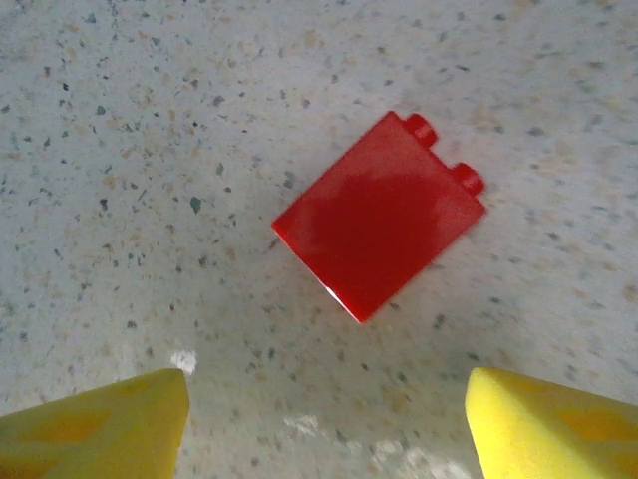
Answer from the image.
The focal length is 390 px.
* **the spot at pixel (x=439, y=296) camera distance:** 10.2 cm
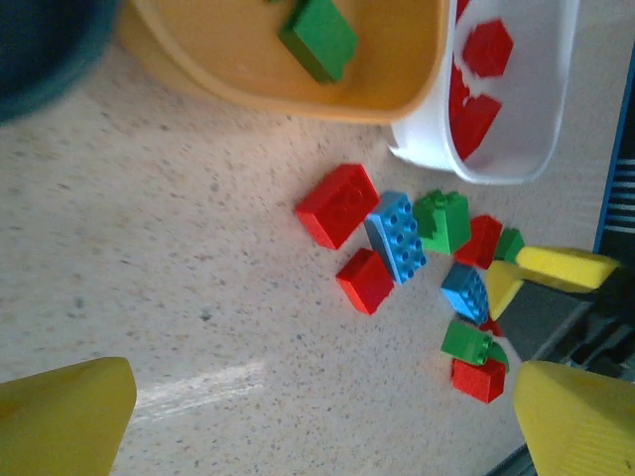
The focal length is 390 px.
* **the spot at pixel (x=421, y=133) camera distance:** 23.6 cm
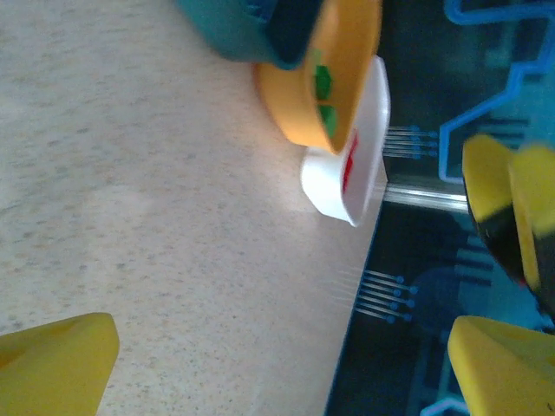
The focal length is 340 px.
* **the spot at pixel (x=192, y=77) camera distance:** 27.5 cm
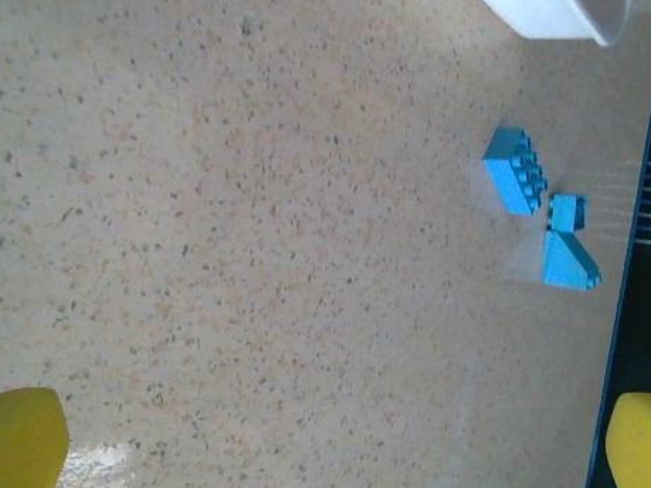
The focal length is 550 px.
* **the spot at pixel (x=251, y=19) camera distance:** 22.3 cm
